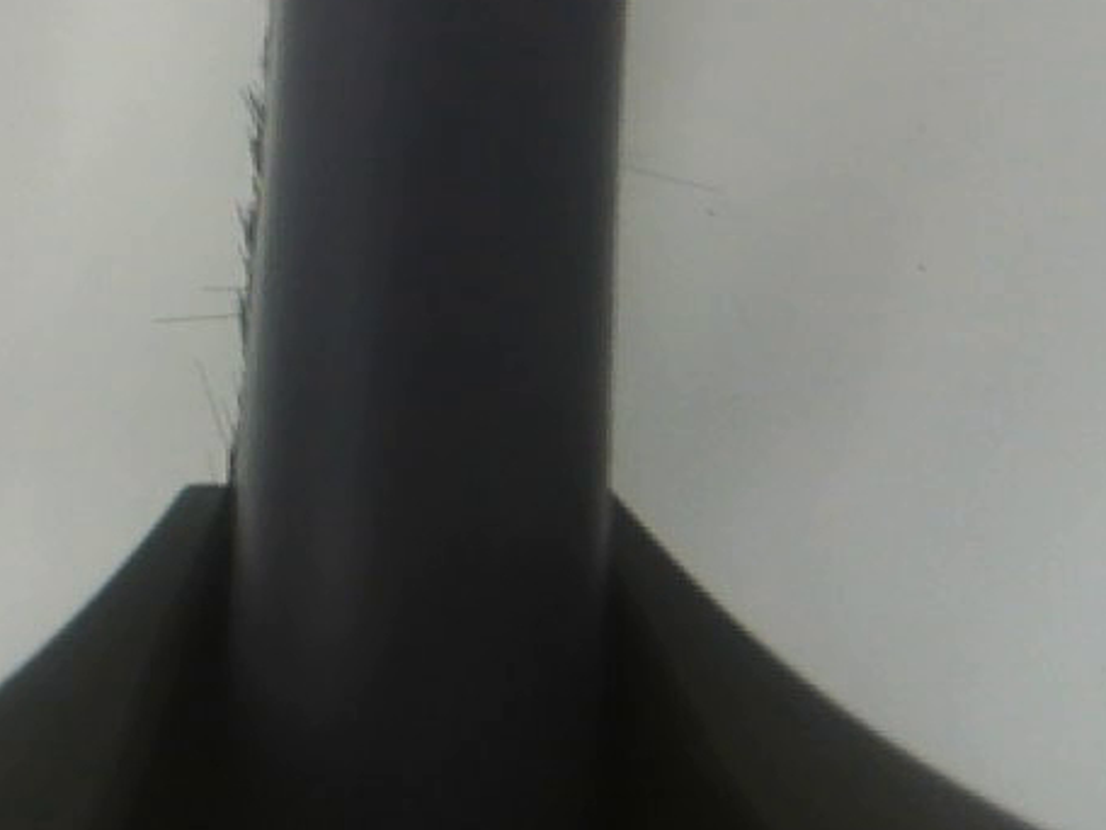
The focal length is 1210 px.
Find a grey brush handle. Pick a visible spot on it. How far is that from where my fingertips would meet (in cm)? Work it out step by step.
Where the fingertips would meet: at (385, 567), depth ≈ 12.0 cm
Grey brush handle: at (432, 319), depth ≈ 10.2 cm
Forward = object depth - fingertip depth = 10.2 - 12.0 = -1.8 cm
Right of the fingertips ≈ 0.4 cm
Down from the fingertips ≈ -2.6 cm
Total distance = √(forward² + right² + down²) = √((-1.8)² + 0.4² + (-2.6)²) = 3.2 cm
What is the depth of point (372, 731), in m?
0.096
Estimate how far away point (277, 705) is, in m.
0.097
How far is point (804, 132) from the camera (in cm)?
26.7
